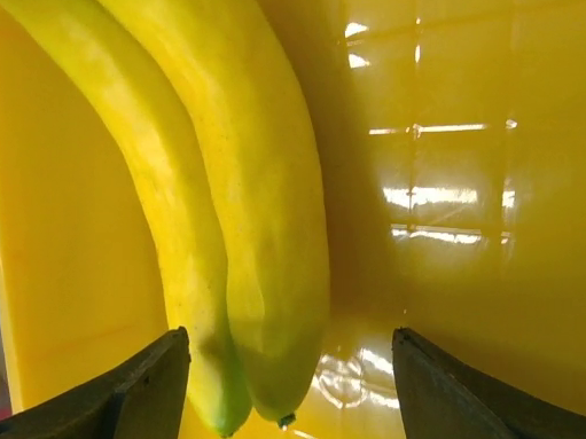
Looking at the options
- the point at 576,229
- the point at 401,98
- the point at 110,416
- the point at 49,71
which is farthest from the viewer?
the point at 49,71

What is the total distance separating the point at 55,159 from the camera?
0.20 meters

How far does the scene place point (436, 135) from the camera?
14.0 cm

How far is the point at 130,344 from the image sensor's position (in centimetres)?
22.6

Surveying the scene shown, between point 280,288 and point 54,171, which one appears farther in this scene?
point 54,171

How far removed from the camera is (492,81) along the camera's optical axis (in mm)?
129

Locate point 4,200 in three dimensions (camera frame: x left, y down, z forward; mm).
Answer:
(108, -7, 186)

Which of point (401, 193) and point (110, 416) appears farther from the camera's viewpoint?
point (401, 193)

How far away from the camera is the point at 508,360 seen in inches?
5.30

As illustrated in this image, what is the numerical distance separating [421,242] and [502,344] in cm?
3.6

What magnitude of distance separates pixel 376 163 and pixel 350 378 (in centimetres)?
7.4

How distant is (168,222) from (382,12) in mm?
89

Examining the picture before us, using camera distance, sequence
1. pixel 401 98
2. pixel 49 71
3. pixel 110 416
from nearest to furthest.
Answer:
pixel 110 416
pixel 401 98
pixel 49 71

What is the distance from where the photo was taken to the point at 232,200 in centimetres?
14.0

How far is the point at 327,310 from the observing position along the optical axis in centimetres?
14.5

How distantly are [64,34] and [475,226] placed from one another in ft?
0.44

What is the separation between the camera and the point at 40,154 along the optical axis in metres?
0.19

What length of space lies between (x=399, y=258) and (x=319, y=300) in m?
0.03

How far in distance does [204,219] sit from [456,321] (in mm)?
81

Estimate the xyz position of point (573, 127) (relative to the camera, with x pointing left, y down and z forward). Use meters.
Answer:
(-0.067, -0.022, 0.119)

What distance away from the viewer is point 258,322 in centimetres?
13.3

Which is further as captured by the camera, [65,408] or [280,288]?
[280,288]

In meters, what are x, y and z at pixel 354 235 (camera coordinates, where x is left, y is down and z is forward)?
(-0.020, 0.005, 0.161)
